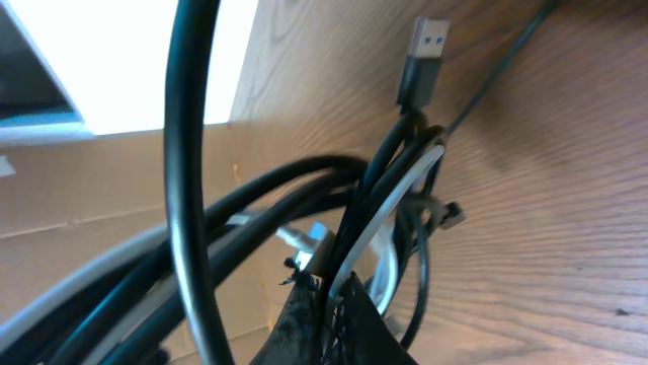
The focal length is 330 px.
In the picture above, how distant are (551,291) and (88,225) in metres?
0.938

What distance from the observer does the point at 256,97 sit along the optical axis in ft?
2.192

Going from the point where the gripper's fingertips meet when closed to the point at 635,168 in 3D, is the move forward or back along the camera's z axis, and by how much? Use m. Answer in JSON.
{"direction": "forward", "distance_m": 0.051}

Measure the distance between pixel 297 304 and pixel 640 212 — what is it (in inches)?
6.51

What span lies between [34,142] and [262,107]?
621mm

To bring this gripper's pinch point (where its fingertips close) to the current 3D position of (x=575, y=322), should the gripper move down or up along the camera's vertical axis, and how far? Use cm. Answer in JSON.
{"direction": "down", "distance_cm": 4.4}

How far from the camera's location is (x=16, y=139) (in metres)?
0.795

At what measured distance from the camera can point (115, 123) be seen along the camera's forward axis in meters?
0.852

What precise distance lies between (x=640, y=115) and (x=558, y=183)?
0.153 feet

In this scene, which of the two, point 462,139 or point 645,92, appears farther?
point 462,139

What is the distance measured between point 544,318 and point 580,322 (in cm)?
2.1

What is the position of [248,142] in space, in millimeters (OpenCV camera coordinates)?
(-175, -93, 793)

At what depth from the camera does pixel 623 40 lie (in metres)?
0.143

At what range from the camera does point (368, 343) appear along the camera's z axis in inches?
2.38

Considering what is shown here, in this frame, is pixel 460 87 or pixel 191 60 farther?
pixel 460 87

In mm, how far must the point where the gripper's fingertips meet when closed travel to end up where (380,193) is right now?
43

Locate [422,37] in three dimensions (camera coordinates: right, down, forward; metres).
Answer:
(0.044, -0.062, 0.140)

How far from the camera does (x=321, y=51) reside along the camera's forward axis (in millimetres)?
391

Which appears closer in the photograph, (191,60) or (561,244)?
(191,60)

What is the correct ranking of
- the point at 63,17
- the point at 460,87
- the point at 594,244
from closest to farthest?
the point at 594,244 < the point at 460,87 < the point at 63,17

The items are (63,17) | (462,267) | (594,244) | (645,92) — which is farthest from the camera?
(63,17)

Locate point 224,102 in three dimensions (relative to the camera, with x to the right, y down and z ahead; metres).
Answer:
(-0.261, -0.210, 0.885)

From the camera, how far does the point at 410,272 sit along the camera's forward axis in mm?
307

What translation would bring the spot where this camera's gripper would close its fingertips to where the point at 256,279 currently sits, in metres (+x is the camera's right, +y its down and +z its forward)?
(-0.180, 0.240, 0.823)

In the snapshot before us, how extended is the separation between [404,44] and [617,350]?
0.768ft

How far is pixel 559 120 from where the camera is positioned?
0.560ft

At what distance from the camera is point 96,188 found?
2.726 ft
